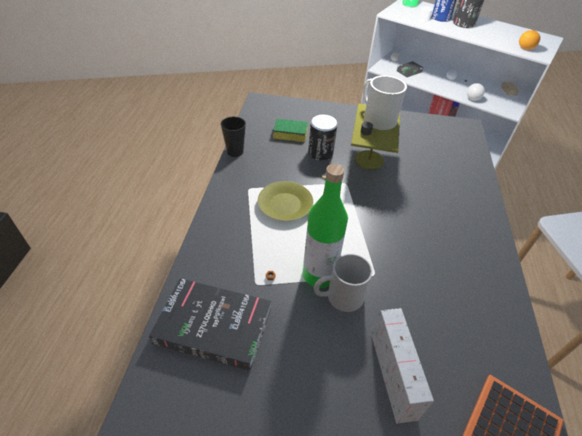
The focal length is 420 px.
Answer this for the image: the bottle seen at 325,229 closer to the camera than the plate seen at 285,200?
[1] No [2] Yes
[2] Yes
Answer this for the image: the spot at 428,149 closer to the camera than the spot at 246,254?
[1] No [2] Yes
[1] No
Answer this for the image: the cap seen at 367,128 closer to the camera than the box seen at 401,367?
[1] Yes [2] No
[2] No
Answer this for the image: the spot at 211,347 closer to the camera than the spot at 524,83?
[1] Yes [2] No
[1] Yes
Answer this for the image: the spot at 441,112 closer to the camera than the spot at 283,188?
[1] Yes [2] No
[2] No
